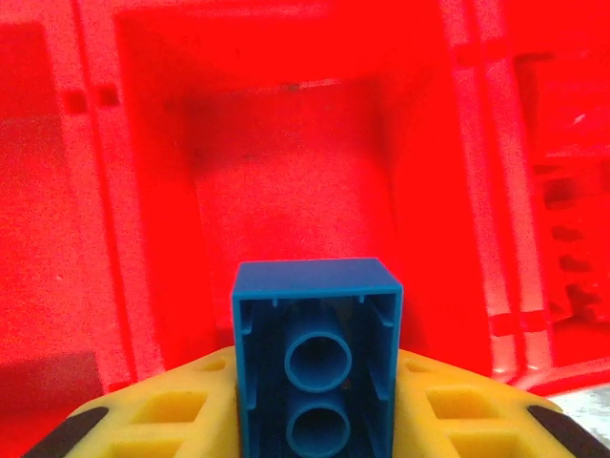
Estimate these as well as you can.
**Question:** Along the viewing direction, how far away is the blue brick at (315, 353) (centimetres)? A rough figure will do.
**Answer:** 8

**Question:** Distance of pixel (253, 366) from the lens (centimetres)? A rough figure will do.
**Answer:** 8

**Question:** I need to know if pixel (248, 174) is closer than 40 centimeters to the camera.
**Answer:** Yes.

**Question:** What's the range from the camera to pixel (416, 156) (centimetres)? A rough figure will do.
**Answer:** 16

**Question:** the depth at pixel (114, 397) (centimetres)? A rough figure will do.
**Answer:** 7

